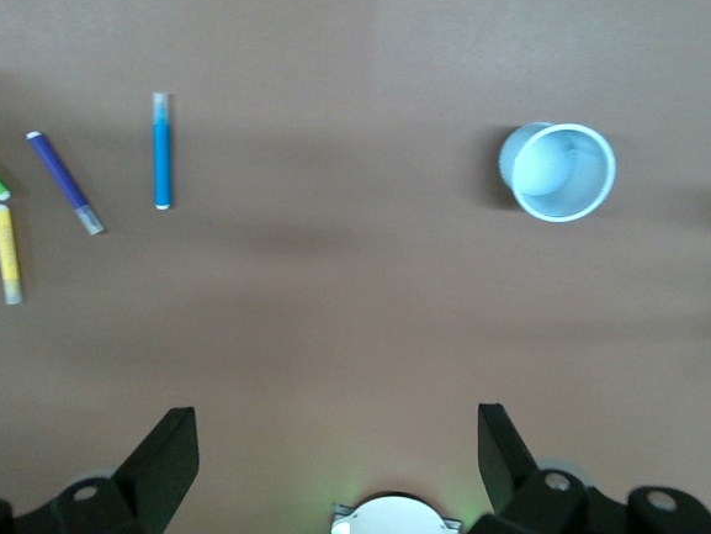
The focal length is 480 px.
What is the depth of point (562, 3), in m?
0.47
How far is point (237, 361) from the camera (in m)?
0.62
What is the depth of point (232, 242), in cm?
57.3
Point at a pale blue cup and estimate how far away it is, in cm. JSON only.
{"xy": [557, 167], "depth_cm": 51.6}
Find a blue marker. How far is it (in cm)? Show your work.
Pixel: (37, 139)
Edge pixels: (32, 132), (98, 232)
Apparent size = sqrt((98 - 32)^2 + (232 - 132)^2) = 120 px
True size: about 13.1 cm
Depth = focal length * true size / apparent size = 480 * 13.1 / 120 = 52.4 cm
